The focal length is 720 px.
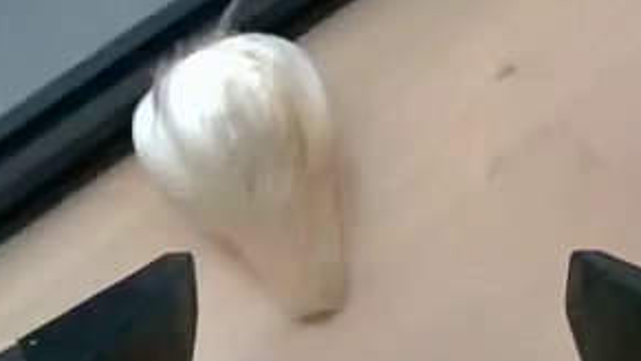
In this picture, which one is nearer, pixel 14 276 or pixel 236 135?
pixel 236 135

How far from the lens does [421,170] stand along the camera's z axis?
0.177m

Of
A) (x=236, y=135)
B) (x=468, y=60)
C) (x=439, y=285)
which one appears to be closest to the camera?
(x=236, y=135)

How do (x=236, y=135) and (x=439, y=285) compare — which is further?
(x=439, y=285)

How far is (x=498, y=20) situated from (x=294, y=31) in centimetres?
5.5

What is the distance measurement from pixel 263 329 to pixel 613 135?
0.316 feet

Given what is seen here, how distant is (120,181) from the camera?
0.188m

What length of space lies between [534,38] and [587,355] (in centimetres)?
10.8

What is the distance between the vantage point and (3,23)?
133.4cm

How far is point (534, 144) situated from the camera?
17.6cm

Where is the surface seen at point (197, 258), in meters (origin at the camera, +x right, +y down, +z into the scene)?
(-0.031, 0.019, 0.176)

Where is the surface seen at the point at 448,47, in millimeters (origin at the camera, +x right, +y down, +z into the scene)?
(34, -35, 189)

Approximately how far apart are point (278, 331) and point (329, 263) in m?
0.020

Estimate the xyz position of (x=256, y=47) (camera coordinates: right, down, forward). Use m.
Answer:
(-0.013, -0.027, 0.147)

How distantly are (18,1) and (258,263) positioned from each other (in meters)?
1.365

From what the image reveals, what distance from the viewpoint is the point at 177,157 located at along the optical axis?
0.479 feet

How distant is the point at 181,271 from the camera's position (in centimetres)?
10.1

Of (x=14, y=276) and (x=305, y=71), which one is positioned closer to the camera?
(x=305, y=71)

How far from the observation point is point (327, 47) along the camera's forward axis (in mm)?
195

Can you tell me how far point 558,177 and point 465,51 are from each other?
42mm

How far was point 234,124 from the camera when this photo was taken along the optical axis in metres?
0.142

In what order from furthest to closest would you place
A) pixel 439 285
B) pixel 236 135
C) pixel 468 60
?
pixel 468 60 → pixel 439 285 → pixel 236 135

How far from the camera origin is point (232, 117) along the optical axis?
0.465 feet
